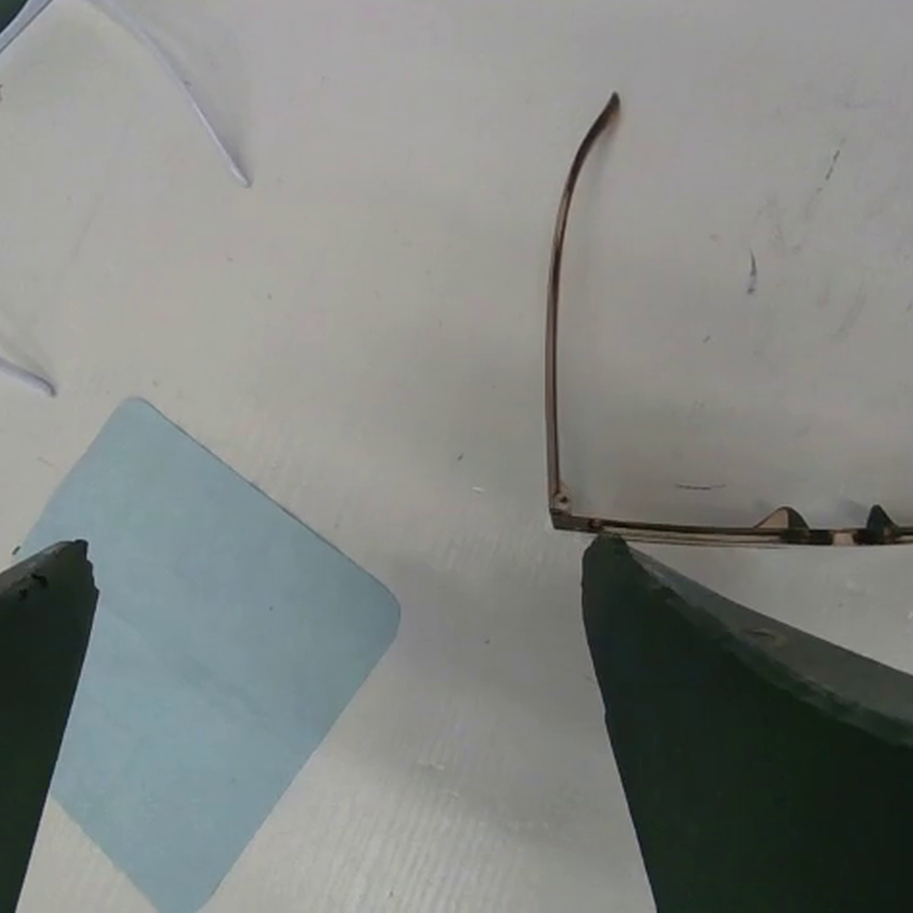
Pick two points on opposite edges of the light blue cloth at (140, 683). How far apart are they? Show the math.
True size ≈ 13.4 cm
Endpoints: (55, 796), (276, 505)
Size in the image = √((276 − 55)² + (796 − 505)²) = 365 px
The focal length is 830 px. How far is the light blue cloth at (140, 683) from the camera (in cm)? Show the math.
Distance from the camera = focal length × true size ÷ size in the image = 830 × 13.4 ÷ 365 = 30.5 cm
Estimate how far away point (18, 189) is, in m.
0.355
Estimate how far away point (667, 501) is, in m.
0.252
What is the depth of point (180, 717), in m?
0.291
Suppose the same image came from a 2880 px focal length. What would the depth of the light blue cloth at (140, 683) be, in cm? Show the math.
Distance from the camera = focal length × true size ÷ size in the image = 2880 × 13.4 ÷ 365 = 105.7 cm
